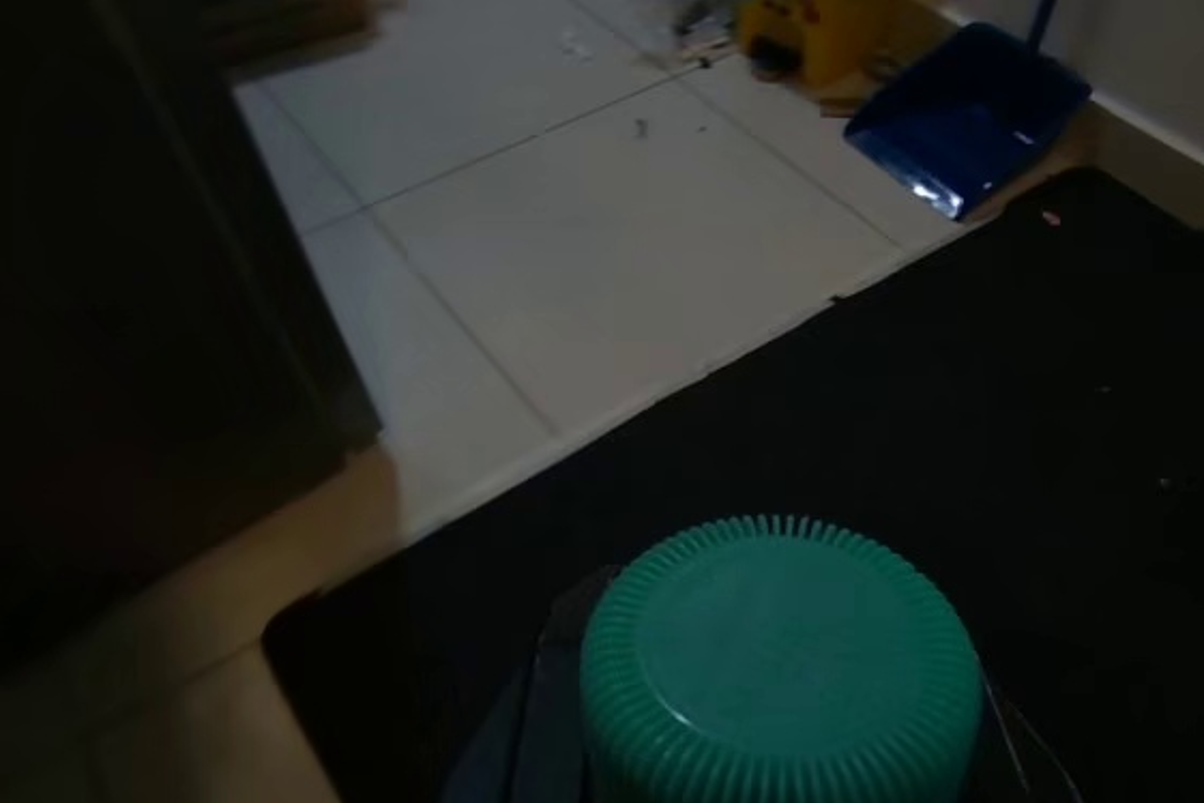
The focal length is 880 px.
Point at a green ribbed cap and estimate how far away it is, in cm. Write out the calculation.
Pixel: (784, 694)
Edge pixels: (584, 725), (975, 725)
Size in the image = 975 - 584 = 391 px
True size ≈ 2.9 cm
Depth = focal length * true size / size in the image = 880 * 2.9 / 391 = 6.5 cm
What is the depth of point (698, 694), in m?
0.06
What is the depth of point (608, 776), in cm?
6.6
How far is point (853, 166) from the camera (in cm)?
135.8
